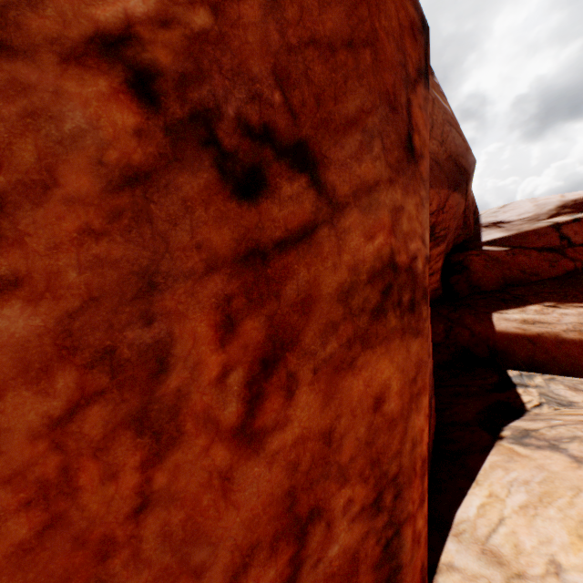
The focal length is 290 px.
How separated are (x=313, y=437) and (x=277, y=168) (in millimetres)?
1543

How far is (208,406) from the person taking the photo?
1.47 meters

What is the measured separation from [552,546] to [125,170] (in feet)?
15.1

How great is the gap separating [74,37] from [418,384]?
2.81 m

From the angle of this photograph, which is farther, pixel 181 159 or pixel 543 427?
pixel 543 427

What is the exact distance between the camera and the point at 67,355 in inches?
48.2

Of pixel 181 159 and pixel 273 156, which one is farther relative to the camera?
pixel 273 156

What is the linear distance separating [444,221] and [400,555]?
34.8 ft

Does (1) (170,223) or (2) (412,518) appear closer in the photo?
(1) (170,223)

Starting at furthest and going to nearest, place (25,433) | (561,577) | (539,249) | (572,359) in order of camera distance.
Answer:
(539,249) > (572,359) > (561,577) > (25,433)

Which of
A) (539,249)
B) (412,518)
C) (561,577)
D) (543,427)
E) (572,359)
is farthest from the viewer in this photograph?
(539,249)

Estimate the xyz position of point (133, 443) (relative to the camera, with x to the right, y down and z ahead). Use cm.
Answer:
(-73, 70, 134)

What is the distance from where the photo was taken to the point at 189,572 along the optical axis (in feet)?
4.79

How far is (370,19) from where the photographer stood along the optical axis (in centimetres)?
178

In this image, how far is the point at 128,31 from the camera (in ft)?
4.24

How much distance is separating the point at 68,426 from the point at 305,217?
148 cm

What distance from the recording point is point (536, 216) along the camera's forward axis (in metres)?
13.0

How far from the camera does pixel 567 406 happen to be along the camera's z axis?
5977 mm

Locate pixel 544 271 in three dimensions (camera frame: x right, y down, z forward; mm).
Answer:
(9708, -787, 11195)

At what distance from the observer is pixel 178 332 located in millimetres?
1396

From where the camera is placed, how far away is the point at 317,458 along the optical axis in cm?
174

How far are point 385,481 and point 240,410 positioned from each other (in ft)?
3.90

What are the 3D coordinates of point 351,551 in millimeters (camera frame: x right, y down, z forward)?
(382, 1666, 1867)
